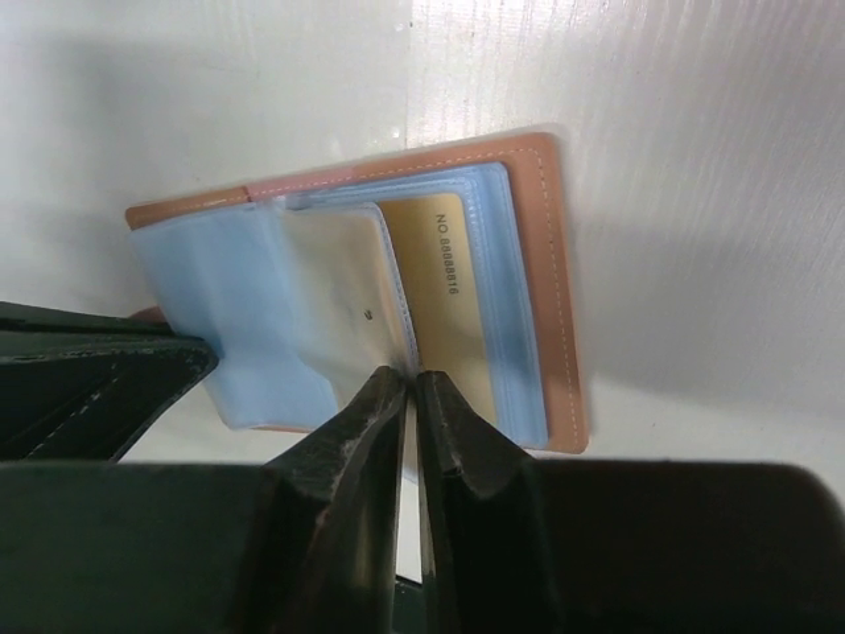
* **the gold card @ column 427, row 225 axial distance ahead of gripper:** 3.5 cm
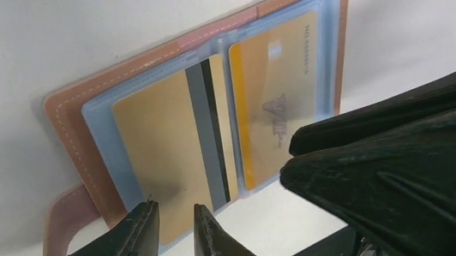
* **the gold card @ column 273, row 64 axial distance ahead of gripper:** 6.2 cm
